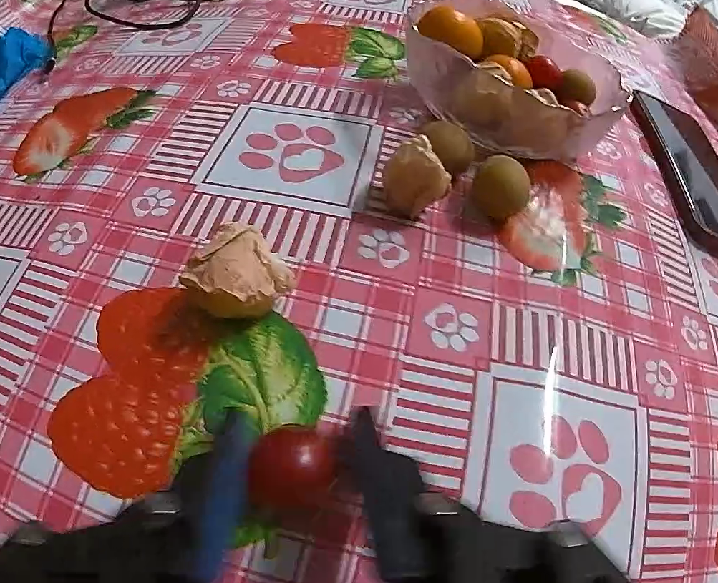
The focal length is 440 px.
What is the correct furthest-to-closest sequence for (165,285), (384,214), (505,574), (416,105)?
1. (416,105)
2. (384,214)
3. (165,285)
4. (505,574)

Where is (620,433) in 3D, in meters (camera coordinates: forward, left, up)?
(0.133, -0.096, -0.049)

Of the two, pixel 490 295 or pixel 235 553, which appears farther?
pixel 490 295

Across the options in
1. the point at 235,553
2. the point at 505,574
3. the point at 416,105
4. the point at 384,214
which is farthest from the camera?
the point at 416,105

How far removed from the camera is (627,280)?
0.174m

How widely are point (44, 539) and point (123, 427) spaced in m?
0.063

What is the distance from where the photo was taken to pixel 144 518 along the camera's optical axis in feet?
0.221

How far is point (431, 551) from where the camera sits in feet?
0.230

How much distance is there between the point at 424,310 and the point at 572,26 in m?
0.417

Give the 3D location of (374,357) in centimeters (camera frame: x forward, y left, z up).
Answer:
(14.0, -0.5, -2.1)

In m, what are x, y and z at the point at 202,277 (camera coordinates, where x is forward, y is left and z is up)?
(0.126, 0.047, 0.004)

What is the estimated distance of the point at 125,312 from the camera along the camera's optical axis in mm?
139

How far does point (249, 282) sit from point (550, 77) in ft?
0.640

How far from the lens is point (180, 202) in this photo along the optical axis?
0.170m

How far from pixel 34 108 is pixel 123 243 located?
0.160 m

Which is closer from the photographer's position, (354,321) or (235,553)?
(235,553)

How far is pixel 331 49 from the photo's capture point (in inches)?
10.09

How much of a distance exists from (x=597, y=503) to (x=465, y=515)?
79 millimetres

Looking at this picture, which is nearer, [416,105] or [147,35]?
[416,105]

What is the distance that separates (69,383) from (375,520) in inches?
4.29

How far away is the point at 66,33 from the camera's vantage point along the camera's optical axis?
0.914ft

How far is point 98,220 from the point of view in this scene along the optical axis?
0.160 meters

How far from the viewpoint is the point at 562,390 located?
0.140 meters
